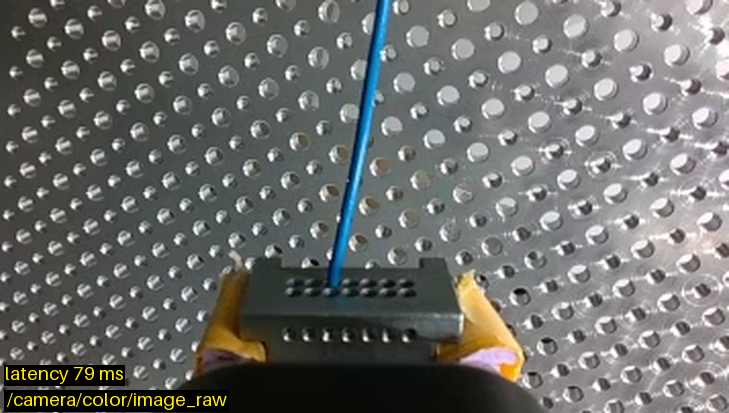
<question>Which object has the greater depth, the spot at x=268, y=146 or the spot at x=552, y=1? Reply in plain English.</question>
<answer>The spot at x=268, y=146 lies farther out.</answer>
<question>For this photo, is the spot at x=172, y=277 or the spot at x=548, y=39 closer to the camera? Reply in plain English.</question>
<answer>The spot at x=548, y=39 is the nearer one.</answer>
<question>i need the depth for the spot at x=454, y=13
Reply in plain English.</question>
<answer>The depth is 259 millimeters.</answer>
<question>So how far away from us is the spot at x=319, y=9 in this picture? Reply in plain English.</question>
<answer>About 268 millimeters.</answer>
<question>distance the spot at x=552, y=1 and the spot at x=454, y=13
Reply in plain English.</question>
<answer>roughly 39 millimeters</answer>
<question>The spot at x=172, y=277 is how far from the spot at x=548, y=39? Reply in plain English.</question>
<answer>Approximately 219 millimeters.</answer>
